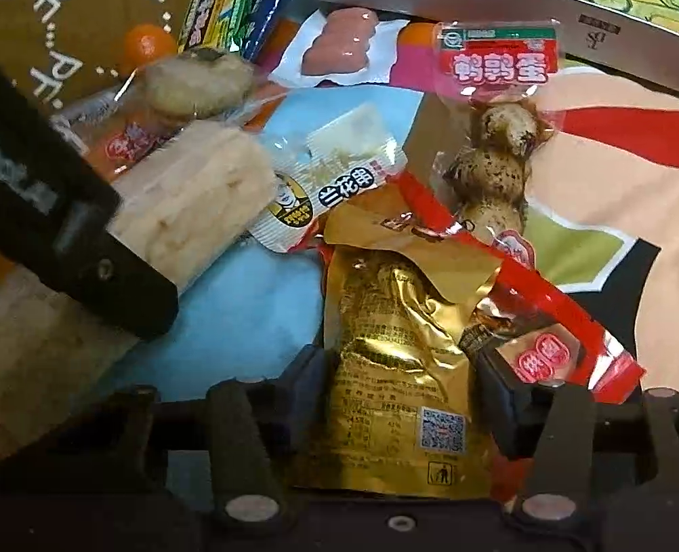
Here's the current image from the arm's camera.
<question>What depth does the camera see the spot at (583,272) at?</question>
<answer>0.199 meters</answer>
<question>Which is closer: the spot at (27,515), the spot at (108,102)?</question>
<answer>the spot at (27,515)</answer>
<question>Is it the spot at (162,184) or the spot at (659,77) that's closer to the camera?</question>
<answer>the spot at (162,184)</answer>
<question>Say the depth of the spot at (24,52).</question>
<answer>0.229 meters</answer>
<question>Give me the range from the camera to the spot at (78,57).</question>
<answer>0.239 meters</answer>
